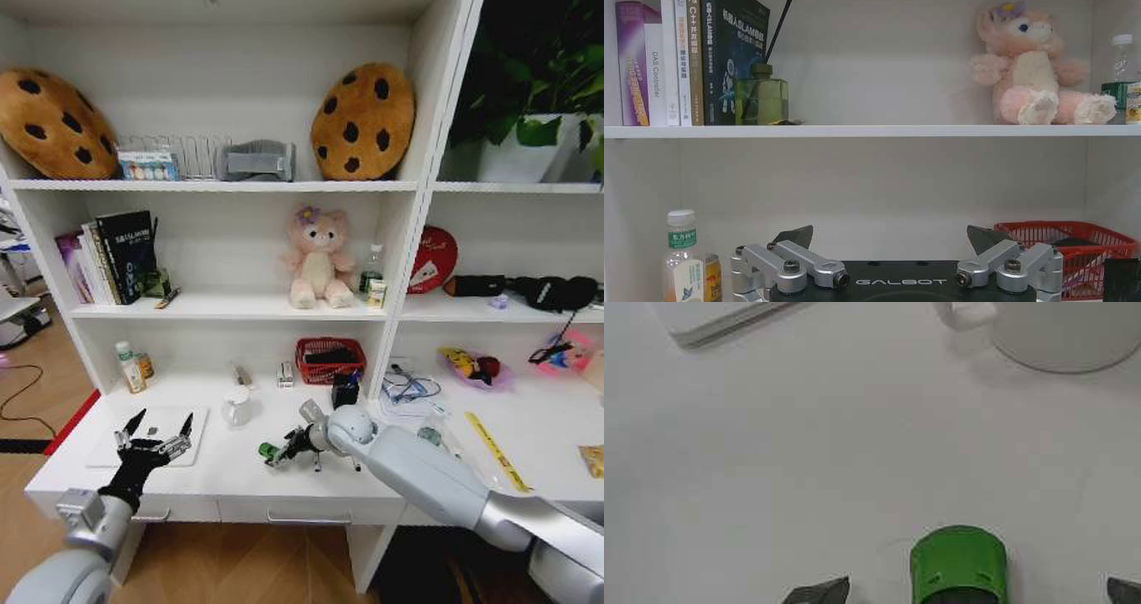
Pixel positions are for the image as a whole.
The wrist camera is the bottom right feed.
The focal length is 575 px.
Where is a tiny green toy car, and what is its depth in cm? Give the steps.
Position in the image: (958, 581)
Edge pixels: (912, 583), (1006, 583)
Size in the image = 1006 - 912 = 94 px
Real size ≈ 3.5 cm
Depth = focal length * real size / size in the image = 575 * 3.5 / 94 = 21.4 cm
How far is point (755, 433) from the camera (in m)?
0.284
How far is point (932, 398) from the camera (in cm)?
29.3
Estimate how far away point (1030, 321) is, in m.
0.278
